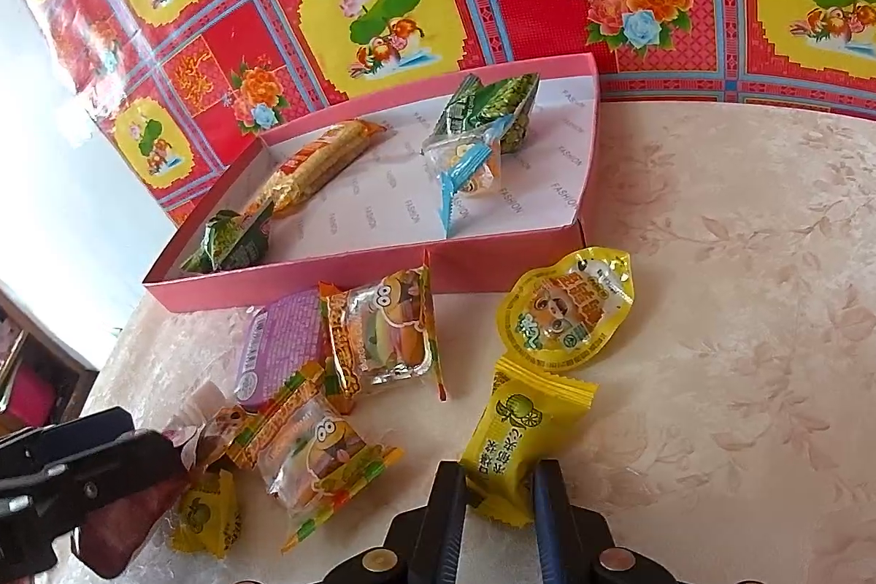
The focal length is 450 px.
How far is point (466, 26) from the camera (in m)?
0.227
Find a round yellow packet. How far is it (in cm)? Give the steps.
Location: (563, 312)
Endpoints: (503, 341), (633, 284)
Span in pixels = √((633 − 503)² + (341 − 284)²) = 142 px
Physical span ≈ 4.6 cm
Depth = focal length × physical span ÷ span in pixels = 450 × 4.6 ÷ 142 = 14.6 cm
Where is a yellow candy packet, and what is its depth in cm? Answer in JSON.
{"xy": [531, 414], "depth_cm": 11.5}
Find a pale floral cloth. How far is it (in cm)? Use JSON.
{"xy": [839, 407], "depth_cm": 11.5}
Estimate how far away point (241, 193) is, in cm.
30.2
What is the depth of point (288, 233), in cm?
25.0
